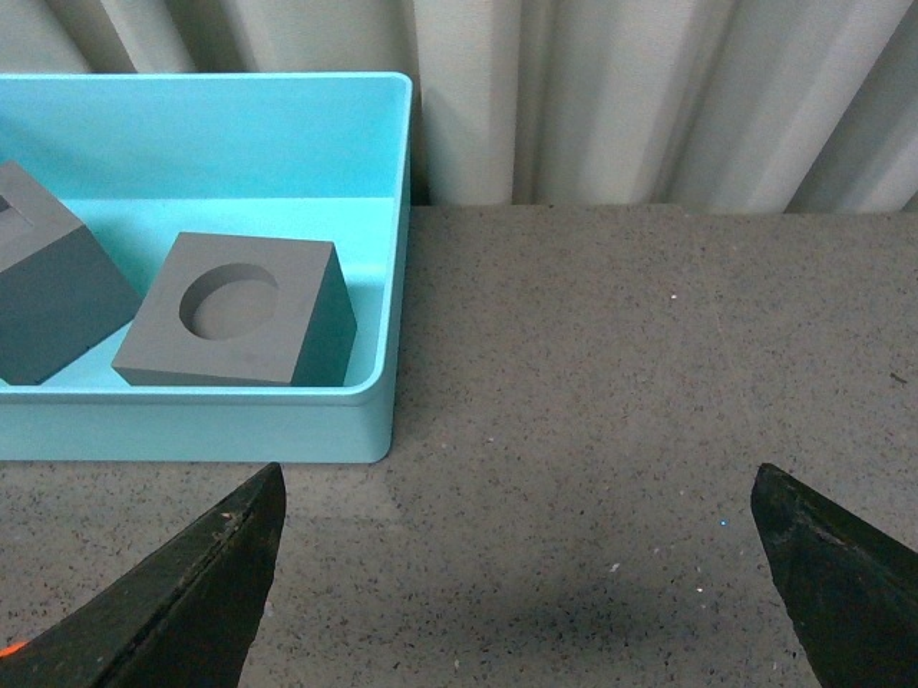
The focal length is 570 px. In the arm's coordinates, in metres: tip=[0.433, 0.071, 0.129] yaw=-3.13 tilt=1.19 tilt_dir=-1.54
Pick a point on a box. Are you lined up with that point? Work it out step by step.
Box: at (377, 417)
Where the gripper would land if it went straight down: (495, 676)
Error right in the image: about -0.054 m
Error up in the image: about 0.100 m
Image right, in the arm's axes = (cos(yaw), sin(yaw)) = (cos(-3.13), sin(-3.13)) = (-1.000, -0.012)
Image up, in the arm's axes = (-sin(yaw), cos(yaw)) = (0.012, -1.000)
Move = error right * image right + error up * image up = -0.054 * (-1.000, -0.012) + 0.100 * (0.012, -1.000) = (0.055, -0.099) m
Target = tip + move = (0.433, 0.071) + (0.055, -0.099) = (0.488, -0.028) m
Distance to move = sqrt(0.055^2 + (-0.099)^2) = 0.113 m
Lined up (within 0.02 m)? 0.113 >= 0.02, so no
